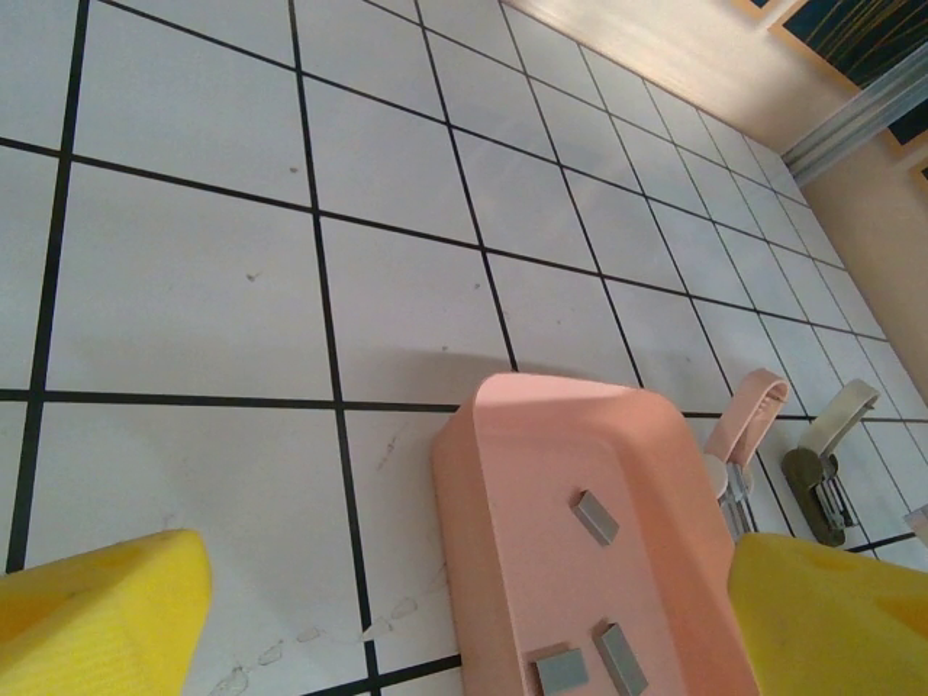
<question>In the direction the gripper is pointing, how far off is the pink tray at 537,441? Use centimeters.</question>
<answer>16.2 centimeters</answer>
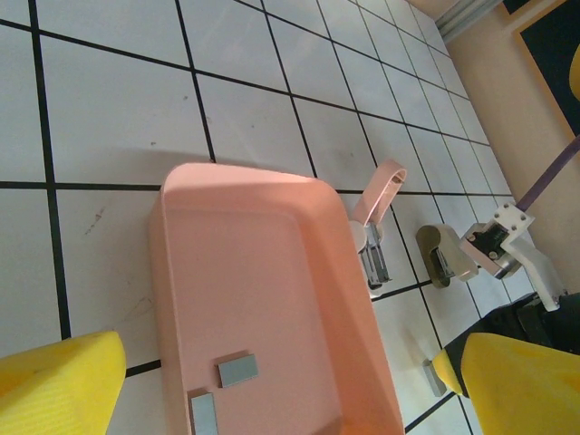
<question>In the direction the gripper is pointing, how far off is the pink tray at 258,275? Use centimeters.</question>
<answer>13.0 centimeters</answer>
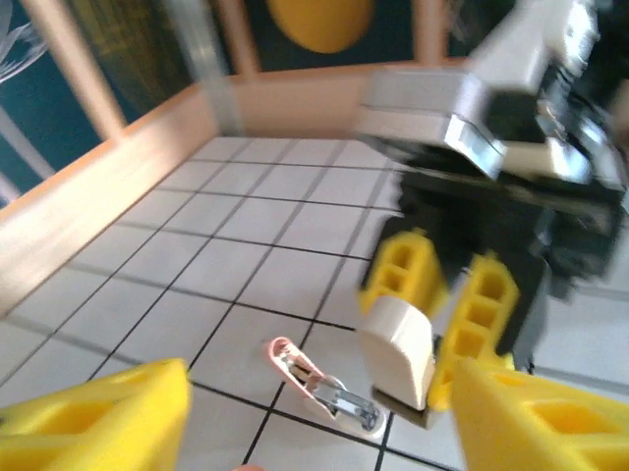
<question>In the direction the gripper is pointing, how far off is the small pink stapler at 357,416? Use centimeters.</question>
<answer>14.2 centimeters</answer>
